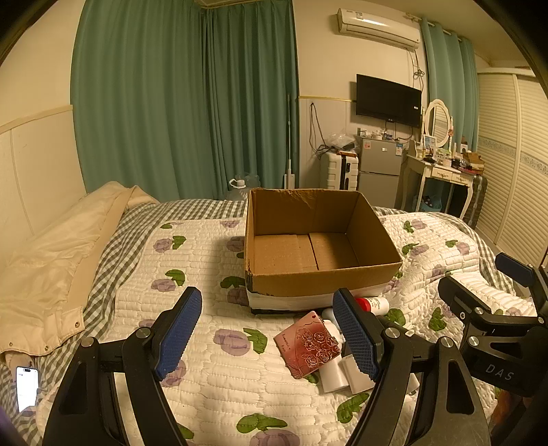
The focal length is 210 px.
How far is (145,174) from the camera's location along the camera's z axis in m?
1.166

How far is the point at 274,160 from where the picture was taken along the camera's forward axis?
2.118m

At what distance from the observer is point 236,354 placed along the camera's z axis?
22.0 centimetres

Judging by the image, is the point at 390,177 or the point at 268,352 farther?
the point at 390,177

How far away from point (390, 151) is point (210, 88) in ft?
5.981

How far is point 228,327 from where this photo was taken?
0.264 metres

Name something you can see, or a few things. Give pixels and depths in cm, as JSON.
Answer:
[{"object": "red rose-patterned tin", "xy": [308, 345], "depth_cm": 22.9}]

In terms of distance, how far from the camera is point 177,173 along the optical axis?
1.509 meters

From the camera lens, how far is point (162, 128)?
3.937 feet

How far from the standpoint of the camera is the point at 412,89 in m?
1.320

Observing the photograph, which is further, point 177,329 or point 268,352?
point 268,352

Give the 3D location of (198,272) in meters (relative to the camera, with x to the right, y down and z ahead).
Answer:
(-0.121, 0.067, 0.362)

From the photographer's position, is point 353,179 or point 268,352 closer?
point 268,352

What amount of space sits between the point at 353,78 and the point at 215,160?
5.528ft

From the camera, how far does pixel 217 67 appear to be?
1.637 metres

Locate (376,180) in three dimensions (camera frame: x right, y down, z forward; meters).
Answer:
(0.951, -0.463, 1.601)

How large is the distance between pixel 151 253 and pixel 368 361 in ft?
1.400

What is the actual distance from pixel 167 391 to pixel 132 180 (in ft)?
4.045
